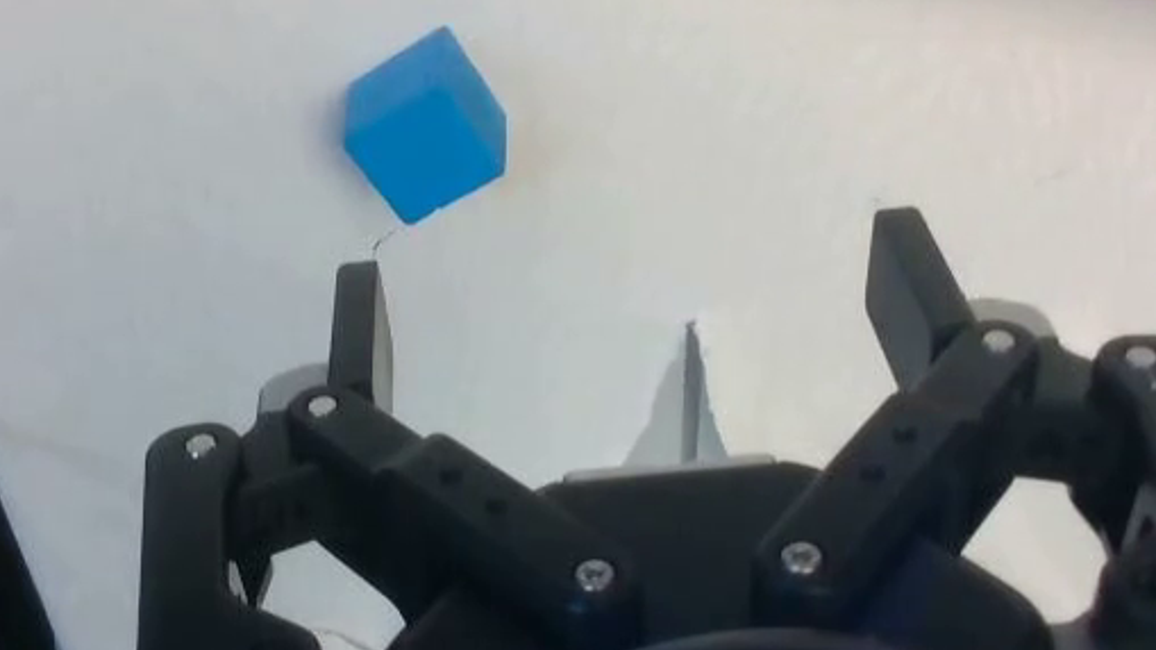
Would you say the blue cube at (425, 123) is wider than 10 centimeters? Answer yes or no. no
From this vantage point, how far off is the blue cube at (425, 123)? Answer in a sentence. The camera is separated from the blue cube at (425, 123) by 55.0 centimeters.
